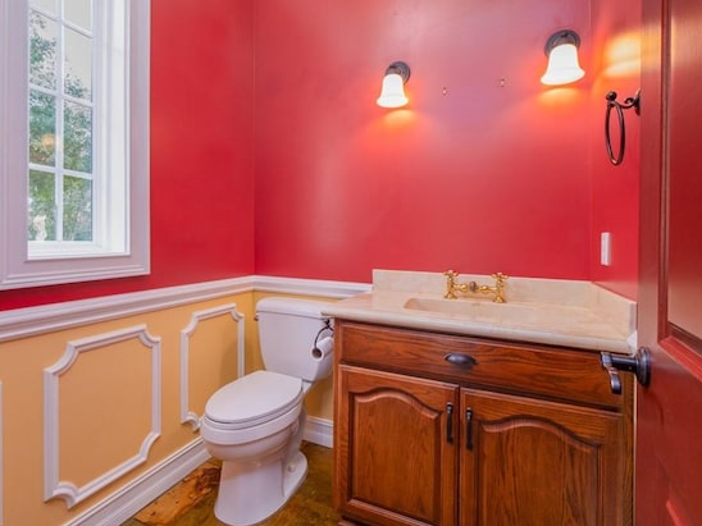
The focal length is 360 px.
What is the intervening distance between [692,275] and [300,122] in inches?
75.1

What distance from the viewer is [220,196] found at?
6.35 ft

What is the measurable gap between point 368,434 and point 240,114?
1.81 meters

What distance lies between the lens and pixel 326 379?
6.57 ft

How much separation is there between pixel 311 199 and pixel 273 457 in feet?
4.29

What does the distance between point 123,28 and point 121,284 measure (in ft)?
3.50

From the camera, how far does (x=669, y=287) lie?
56 centimetres

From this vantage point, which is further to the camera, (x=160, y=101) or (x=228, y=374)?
(x=228, y=374)

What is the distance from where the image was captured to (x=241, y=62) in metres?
2.03

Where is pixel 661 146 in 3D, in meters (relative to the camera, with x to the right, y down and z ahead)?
(0.49, -0.19, 0.58)

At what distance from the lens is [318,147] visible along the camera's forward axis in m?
2.00

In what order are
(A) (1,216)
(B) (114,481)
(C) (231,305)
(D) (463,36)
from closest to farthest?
(A) (1,216) < (B) (114,481) < (D) (463,36) < (C) (231,305)

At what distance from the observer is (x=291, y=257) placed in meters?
2.11

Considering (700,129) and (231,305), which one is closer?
(700,129)

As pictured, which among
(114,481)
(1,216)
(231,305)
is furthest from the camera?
(231,305)

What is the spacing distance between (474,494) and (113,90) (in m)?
2.04

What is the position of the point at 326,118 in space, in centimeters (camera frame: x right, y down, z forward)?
(-14, -81, 197)

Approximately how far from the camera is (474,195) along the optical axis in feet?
5.63

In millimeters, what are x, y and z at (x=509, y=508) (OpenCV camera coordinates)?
(487, 761, 1157)

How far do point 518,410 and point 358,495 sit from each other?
694 millimetres

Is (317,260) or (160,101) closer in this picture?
(160,101)

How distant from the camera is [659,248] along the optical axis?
59 centimetres

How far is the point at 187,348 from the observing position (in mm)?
1747
